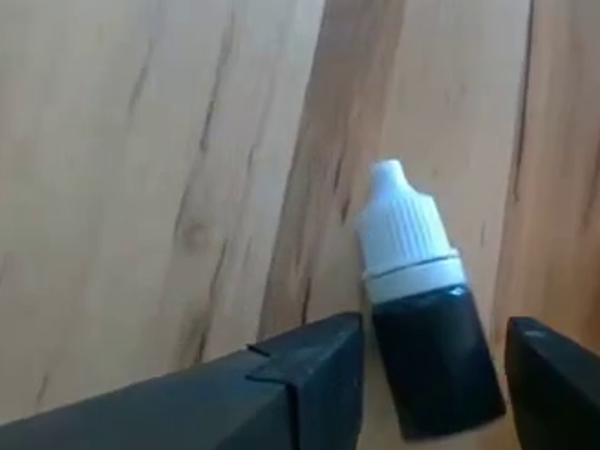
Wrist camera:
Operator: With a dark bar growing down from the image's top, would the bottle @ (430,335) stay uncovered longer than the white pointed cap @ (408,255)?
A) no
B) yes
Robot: B
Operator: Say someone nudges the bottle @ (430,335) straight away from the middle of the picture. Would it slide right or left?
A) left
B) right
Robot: B
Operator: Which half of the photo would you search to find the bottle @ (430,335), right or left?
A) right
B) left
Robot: A
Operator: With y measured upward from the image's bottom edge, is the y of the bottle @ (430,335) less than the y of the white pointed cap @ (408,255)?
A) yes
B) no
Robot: A
